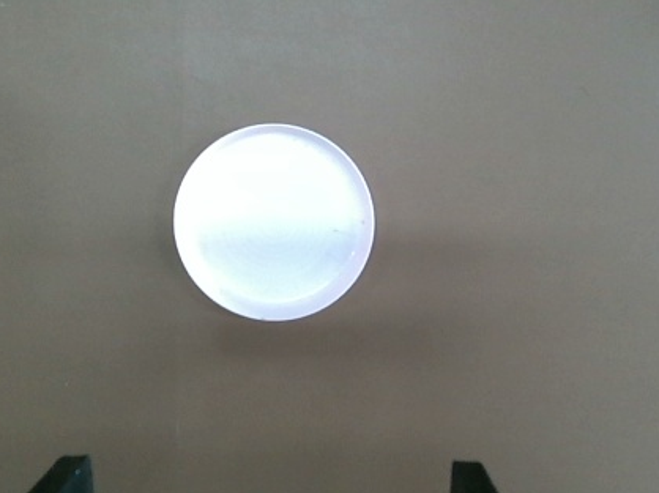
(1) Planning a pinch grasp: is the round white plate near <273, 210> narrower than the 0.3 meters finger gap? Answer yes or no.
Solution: yes
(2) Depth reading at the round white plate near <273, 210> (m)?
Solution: 0.579 meters
